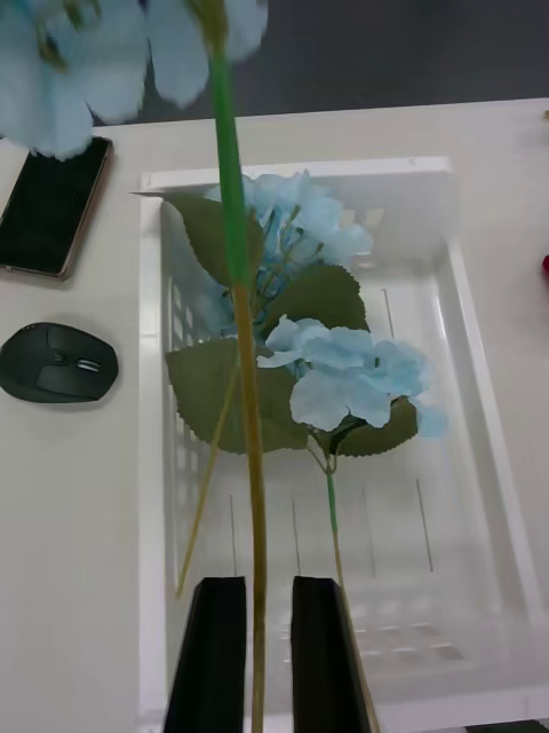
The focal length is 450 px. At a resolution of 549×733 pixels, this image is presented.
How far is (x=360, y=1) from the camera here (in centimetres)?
55.4

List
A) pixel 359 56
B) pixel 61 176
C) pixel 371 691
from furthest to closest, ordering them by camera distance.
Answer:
pixel 359 56, pixel 61 176, pixel 371 691

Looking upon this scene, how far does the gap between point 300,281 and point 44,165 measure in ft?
1.045

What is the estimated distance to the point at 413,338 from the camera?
1.375 ft

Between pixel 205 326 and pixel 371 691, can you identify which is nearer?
pixel 371 691

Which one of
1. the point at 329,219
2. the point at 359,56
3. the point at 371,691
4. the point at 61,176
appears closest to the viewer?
the point at 371,691

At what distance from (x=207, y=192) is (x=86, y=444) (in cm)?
23.7

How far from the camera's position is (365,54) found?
0.536 m

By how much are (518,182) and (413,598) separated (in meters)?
0.434

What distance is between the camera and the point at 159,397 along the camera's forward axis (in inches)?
11.42

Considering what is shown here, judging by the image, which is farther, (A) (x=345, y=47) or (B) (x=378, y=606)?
(A) (x=345, y=47)

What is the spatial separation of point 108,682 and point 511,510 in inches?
13.30

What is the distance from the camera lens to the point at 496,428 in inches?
14.34

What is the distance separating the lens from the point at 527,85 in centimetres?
52.0

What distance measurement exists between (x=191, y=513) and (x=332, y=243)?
0.234 metres

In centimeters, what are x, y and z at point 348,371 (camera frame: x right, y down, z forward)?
(4.7, 0.3, 27.6)

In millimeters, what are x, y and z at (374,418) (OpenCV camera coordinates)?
(61, 31, 266)

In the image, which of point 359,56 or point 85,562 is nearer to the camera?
point 85,562

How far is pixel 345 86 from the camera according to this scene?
0.523 metres

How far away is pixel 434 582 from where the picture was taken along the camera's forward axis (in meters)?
0.357

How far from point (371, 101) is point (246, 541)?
49.4 centimetres

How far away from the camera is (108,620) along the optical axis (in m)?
0.352

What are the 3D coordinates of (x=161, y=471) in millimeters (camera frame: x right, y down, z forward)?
(-68, 65, 277)
